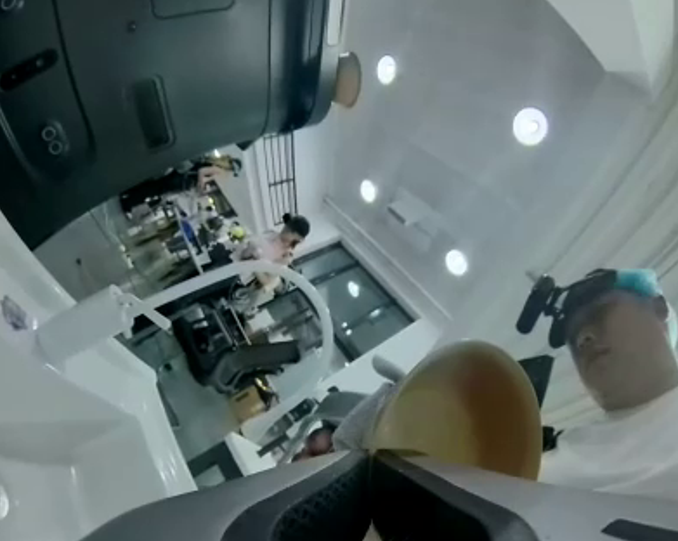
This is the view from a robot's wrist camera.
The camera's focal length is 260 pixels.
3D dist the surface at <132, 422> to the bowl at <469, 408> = 48.5 centimetres
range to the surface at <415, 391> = 12.3 centimetres
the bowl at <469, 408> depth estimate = 12.5 centimetres
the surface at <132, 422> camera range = 32.6 centimetres
